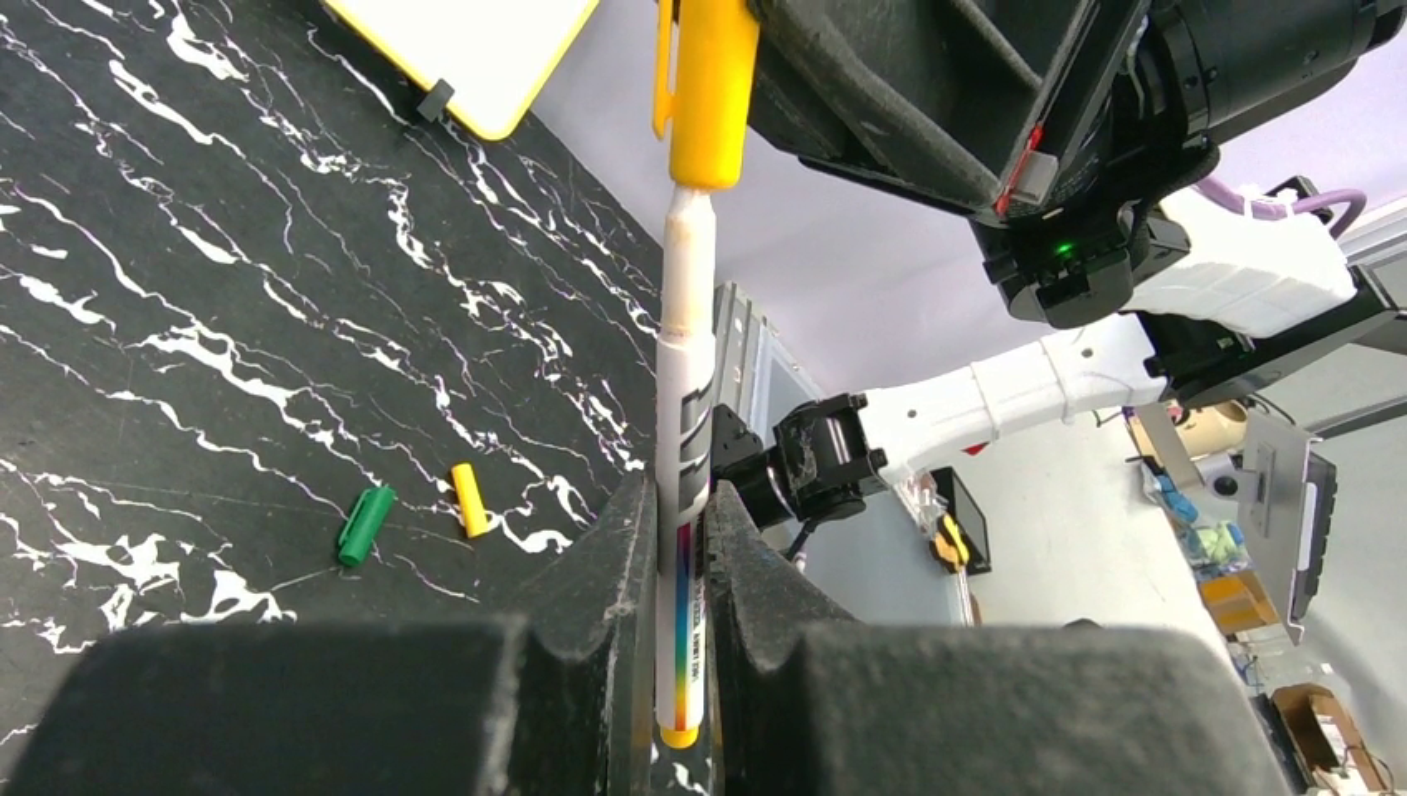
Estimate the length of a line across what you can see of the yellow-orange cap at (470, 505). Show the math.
Physical size ≈ 4.1 cm
Edge pixels: (459, 464), (479, 534)
Size in pixels = √((479 - 459)² + (534 - 464)²) = 73 px
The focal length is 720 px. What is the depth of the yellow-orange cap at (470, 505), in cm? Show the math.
Distance = focal length · physical size / size in pixels = 720 · 4.1 / 73 = 40.4 cm
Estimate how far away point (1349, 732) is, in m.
1.553
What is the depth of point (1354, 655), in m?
1.860
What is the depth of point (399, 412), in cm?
40.0
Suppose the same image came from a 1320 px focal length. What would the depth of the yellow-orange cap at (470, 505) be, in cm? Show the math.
Distance = focal length · physical size / size in pixels = 1320 · 4.1 / 73 = 74.1 cm
